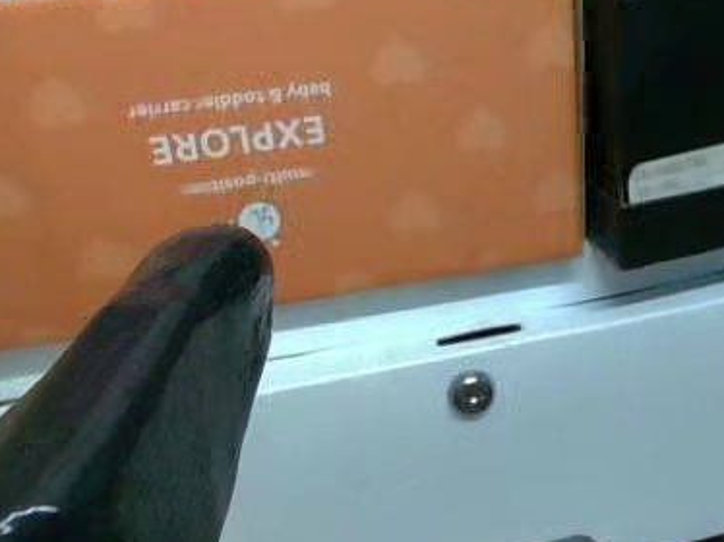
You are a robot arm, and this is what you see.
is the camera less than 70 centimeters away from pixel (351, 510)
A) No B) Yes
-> B
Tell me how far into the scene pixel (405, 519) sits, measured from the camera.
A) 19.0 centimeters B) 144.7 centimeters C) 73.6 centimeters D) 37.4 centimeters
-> D
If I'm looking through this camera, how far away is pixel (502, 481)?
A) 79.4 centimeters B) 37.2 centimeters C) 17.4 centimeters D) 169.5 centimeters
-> B
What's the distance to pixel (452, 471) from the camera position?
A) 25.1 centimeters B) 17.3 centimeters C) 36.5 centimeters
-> C
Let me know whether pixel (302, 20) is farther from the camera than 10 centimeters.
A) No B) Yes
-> B
